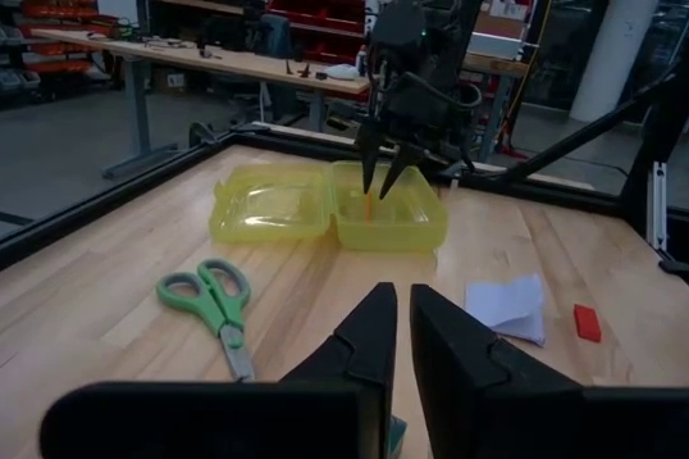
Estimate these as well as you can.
lateral correction for the green-handled scissors ... 15 centimetres to the left
the green-handled scissors distance from viewpoint ... 37 centimetres
